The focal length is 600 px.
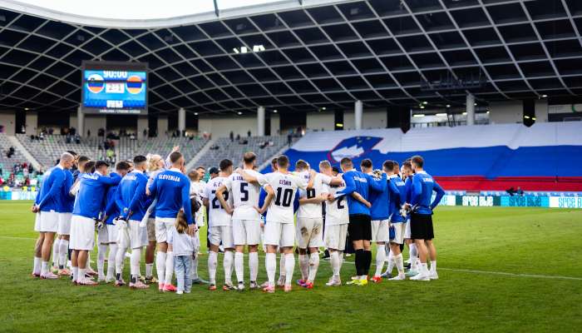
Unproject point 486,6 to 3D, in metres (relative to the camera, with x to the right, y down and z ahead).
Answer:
(14.41, -11.78, 44.44)

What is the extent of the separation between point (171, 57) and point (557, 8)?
34835 mm

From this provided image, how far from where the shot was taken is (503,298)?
9.77m

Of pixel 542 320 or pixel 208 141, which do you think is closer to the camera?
pixel 542 320

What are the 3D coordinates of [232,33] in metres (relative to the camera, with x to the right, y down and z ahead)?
(-5.16, -11.67, 53.12)

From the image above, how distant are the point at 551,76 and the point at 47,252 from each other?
50421 millimetres

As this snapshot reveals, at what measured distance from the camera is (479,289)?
34.9 ft

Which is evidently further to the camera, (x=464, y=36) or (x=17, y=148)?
(x=17, y=148)

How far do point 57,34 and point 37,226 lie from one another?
4712 cm

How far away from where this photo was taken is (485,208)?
3909cm

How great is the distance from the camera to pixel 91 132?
75625mm

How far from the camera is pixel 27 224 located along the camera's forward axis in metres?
24.7

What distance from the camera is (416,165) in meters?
12.2

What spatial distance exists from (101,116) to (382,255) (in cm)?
6884

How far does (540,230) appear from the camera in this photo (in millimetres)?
22203

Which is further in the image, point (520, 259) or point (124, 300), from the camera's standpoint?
point (520, 259)

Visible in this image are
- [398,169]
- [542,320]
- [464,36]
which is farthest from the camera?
[464,36]

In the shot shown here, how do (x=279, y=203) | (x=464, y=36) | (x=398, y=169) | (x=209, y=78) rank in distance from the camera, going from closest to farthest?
1. (x=279, y=203)
2. (x=398, y=169)
3. (x=464, y=36)
4. (x=209, y=78)

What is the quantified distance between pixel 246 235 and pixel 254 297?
1.24 meters

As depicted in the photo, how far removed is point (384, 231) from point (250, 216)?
2954 millimetres

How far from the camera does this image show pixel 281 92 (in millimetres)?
64500

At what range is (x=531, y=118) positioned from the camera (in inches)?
2473

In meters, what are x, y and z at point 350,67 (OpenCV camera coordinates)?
(5.71, -9.47, 58.03)
